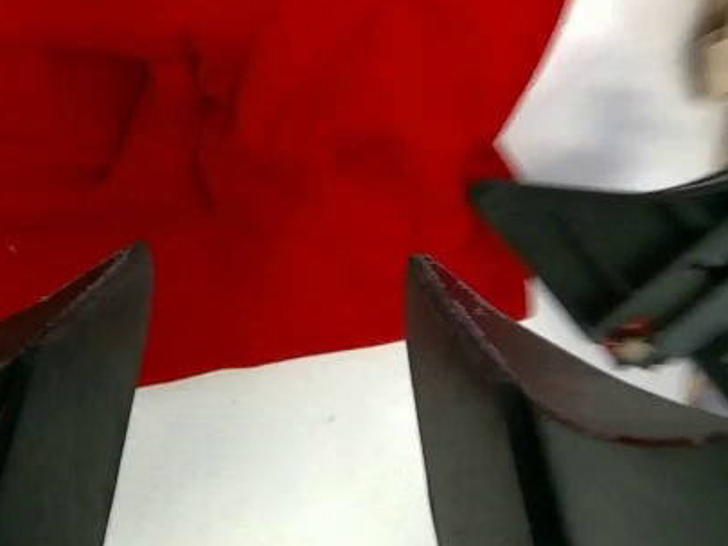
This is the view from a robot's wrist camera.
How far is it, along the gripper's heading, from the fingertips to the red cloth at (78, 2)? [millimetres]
Roughly 100mm.
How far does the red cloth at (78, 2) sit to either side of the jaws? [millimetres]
For the red cloth at (78, 2): 66mm left.
